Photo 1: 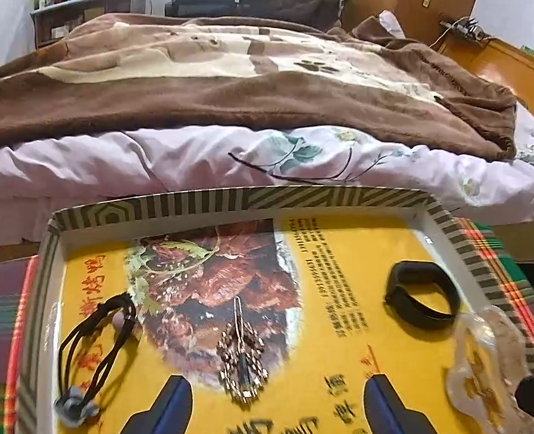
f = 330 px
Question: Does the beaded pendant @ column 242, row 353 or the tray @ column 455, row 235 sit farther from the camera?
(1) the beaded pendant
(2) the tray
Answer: 2

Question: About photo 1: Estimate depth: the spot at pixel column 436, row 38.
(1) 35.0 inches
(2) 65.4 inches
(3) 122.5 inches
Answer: 2

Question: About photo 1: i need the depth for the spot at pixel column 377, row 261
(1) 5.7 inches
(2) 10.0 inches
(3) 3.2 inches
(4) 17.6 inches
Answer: 2

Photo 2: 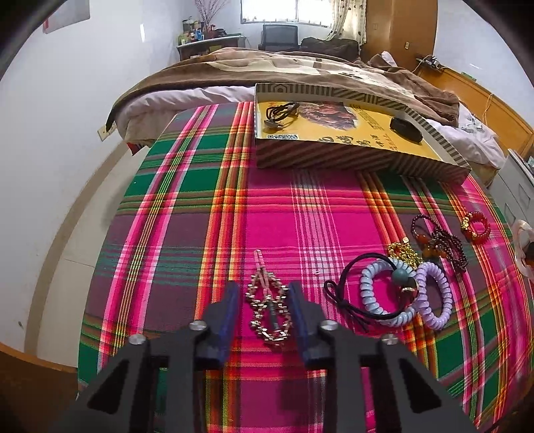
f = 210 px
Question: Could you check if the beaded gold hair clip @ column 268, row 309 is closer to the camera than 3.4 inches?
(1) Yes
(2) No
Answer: 2

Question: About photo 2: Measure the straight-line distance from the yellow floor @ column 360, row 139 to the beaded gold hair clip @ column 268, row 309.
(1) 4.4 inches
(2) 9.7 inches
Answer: 2

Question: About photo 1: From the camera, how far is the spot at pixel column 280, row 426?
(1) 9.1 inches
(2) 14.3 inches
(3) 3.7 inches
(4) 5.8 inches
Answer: 4

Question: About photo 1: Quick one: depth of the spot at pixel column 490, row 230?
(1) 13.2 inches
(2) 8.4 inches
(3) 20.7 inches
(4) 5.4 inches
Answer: 1

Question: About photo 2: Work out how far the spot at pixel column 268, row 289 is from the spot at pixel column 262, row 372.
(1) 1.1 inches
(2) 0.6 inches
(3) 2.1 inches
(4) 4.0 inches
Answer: 3

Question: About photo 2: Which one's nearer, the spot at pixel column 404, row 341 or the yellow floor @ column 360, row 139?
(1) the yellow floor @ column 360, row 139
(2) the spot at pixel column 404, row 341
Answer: 2

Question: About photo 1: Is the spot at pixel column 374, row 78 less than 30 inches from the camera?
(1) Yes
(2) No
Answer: 2

